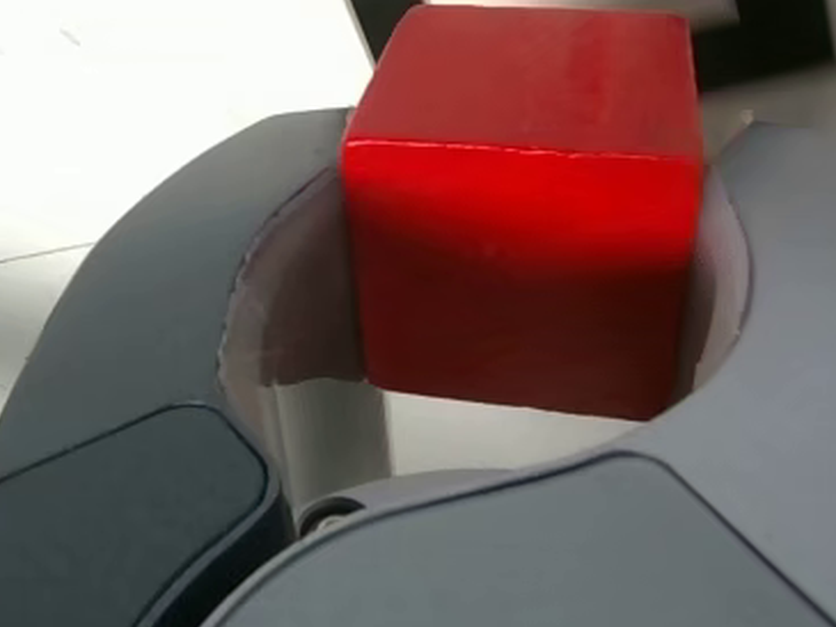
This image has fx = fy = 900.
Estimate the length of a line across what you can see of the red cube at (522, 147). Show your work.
Actual size ≈ 5.2 cm
Endpoints: (512, 403), (528, 10)
Size in pixels = √((528 - 512)² + (403 - 10)²) = 393 px
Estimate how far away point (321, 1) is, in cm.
20.8
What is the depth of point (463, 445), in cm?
27.5
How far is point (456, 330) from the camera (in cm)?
11.0
